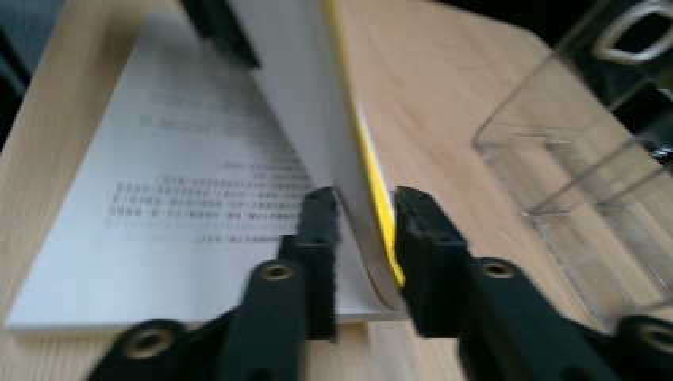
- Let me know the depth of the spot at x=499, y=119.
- Approximately 278 mm
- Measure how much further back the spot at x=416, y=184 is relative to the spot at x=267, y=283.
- Approximately 173 mm
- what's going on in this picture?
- a black gripper is lifting the cover of an open book on a light wooden table, with a clear plastic container off to the right.
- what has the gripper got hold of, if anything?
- the edge of a book's cover
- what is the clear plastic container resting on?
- the wooden table
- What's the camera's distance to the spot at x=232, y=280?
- Approximately 143 mm
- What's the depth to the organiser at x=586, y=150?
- Approximately 365 mm
